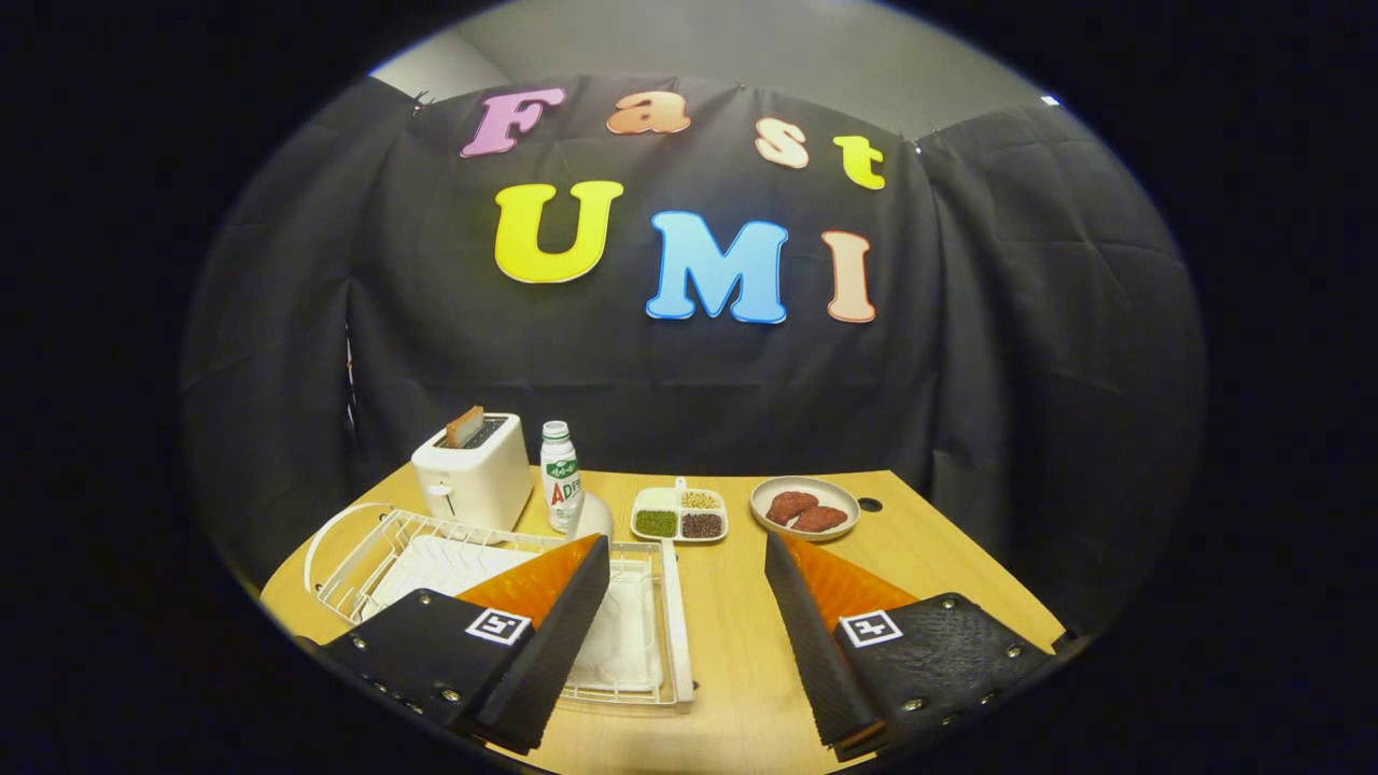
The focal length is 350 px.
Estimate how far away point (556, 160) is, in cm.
59.3
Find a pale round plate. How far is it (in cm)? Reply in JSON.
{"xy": [825, 491], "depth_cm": 61.6}
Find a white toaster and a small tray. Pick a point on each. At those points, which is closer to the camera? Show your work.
White toaster: at (476, 480), depth ≈ 38.1 cm
Small tray: at (658, 498), depth ≈ 58.1 cm
Compare the depths: 38.1 < 58.1
Closer to the camera: white toaster
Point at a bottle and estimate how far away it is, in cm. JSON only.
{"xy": [562, 485], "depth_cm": 43.7}
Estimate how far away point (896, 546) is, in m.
0.462
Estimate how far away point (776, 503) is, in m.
0.568
